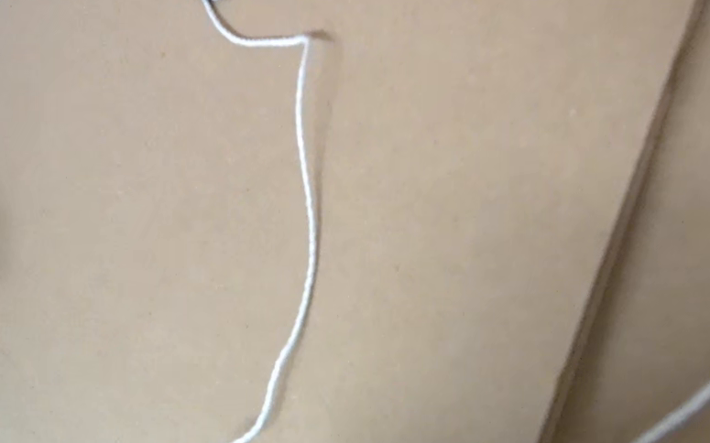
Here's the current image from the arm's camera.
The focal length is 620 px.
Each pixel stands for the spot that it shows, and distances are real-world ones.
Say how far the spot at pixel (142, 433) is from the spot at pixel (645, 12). roughly 13.7 cm
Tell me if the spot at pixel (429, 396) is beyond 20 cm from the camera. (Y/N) N
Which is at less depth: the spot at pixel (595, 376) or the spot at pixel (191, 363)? the spot at pixel (595, 376)
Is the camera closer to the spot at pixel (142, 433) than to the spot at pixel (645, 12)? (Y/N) N
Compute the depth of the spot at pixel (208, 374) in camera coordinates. roughly 14.0 cm
